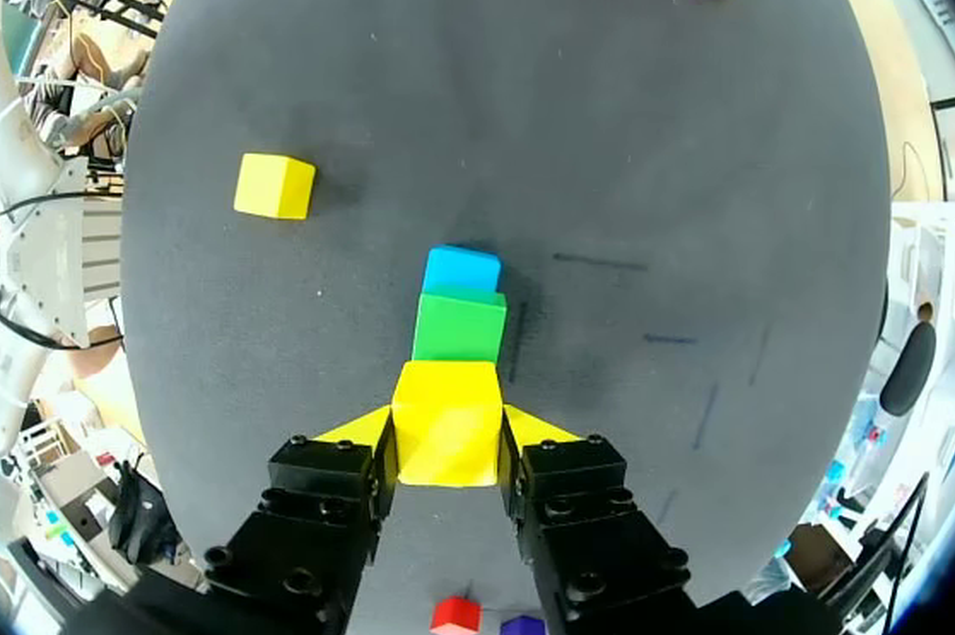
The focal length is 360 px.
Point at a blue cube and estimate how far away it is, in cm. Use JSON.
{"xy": [451, 265], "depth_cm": 15.1}
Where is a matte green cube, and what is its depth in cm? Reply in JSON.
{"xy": [458, 325], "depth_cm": 12.4}
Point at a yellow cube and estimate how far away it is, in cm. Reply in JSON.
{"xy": [275, 181], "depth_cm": 15.5}
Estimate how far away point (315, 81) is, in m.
0.176
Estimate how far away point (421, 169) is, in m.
0.177
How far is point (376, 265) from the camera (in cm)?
18.6
